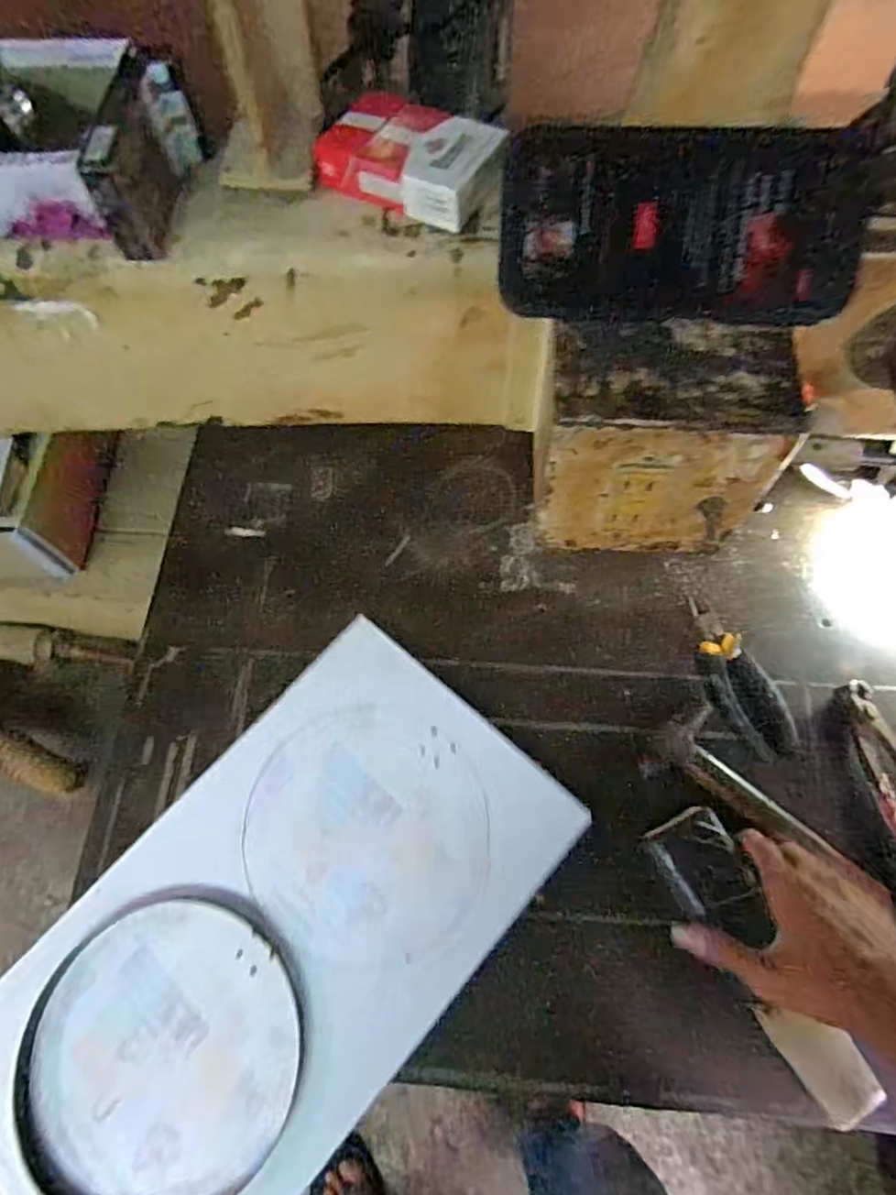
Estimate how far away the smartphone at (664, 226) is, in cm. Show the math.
Edge pixels: (500, 224), (868, 229)
True size across the line of sight ≈ 17.9 cm
Size in the image = √((868 - 500)² + (229 - 224)²) = 368 px
Focal length ≈ 630 px
Distance = focal length · true size / size in the image = 630 · 17.9 / 368 = 30.6 cm
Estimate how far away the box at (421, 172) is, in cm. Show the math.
Edge pixels: (321, 134), (494, 187)
True size across the line of sight ≈ 9.8 cm
Size in the image = √((494 - 321)² + (187 - 134)²) = 181 px
Distance = focal length · true size / size in the image = 630 · 9.8 / 181 = 34.1 cm
